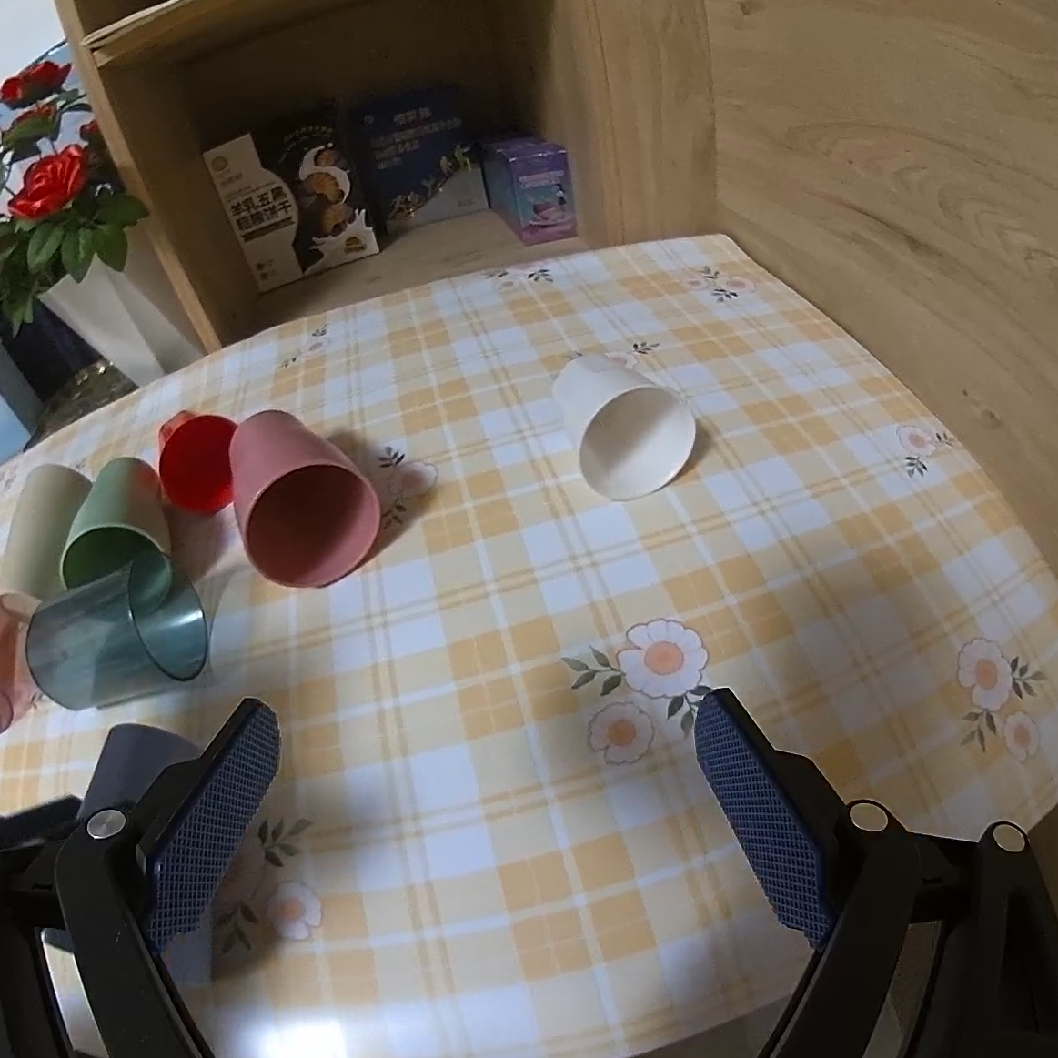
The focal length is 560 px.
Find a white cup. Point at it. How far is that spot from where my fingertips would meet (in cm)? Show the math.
Where the fingertips would meet: at (486, 713), depth ≈ 12.9 cm
White cup: at (629, 430), depth ≈ 29.4 cm
Ahead = object depth - fingertip depth = 29.4 - 12.9 = 16.5 cm
Right of the fingertips ≈ 7.9 cm
Down from the fingertips ≈ -10.6 cm
Total distance = sqrt(ahead^2 + right^2 + down^2) = sqrt(16.5^2 + 7.9^2 + (-10.6)^2) = 21.1 cm
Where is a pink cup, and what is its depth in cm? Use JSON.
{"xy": [307, 513], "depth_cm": 32.0}
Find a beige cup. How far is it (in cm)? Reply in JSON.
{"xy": [54, 492], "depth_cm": 32.1}
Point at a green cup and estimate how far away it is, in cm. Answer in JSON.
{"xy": [119, 521], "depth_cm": 26.9}
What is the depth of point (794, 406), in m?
0.320
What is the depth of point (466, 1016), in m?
0.159
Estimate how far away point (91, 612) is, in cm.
23.1
